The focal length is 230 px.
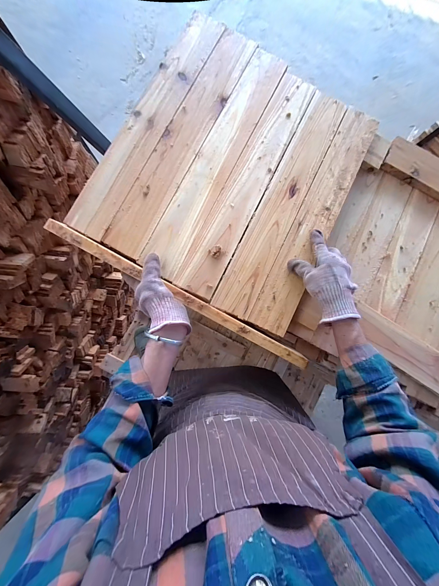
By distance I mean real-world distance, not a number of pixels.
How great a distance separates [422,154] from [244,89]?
0.406m

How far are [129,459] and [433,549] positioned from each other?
0.927 ft

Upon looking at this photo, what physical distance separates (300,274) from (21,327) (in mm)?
1045

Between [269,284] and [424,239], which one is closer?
[269,284]

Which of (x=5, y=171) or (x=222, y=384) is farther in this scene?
(x=5, y=171)

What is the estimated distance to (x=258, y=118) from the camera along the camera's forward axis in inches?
17.93

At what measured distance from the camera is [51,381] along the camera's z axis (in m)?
1.114

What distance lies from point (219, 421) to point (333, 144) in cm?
53.9

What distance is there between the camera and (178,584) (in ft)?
0.480

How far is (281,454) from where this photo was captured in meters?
0.230

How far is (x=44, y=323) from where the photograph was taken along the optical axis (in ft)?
3.275

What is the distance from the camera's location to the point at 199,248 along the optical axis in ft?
1.364

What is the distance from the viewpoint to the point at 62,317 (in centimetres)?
108.9

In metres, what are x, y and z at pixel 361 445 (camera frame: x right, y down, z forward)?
(0.177, 0.191, 0.291)

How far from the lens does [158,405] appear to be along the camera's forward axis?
335 mm

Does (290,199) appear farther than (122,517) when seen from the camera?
Yes

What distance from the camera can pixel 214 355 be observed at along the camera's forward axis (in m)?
1.175

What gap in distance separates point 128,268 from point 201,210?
16.7 cm

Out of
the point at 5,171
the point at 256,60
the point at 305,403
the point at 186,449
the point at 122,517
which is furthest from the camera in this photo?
the point at 305,403

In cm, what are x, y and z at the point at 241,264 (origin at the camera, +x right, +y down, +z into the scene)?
(4.0, -5.2, 42.0)

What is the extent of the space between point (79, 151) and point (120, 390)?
3.780 ft

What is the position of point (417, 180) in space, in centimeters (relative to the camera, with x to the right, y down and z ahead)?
(42.7, -24.2, 50.2)

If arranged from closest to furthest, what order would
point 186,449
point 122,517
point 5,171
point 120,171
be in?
point 122,517 → point 186,449 → point 120,171 → point 5,171
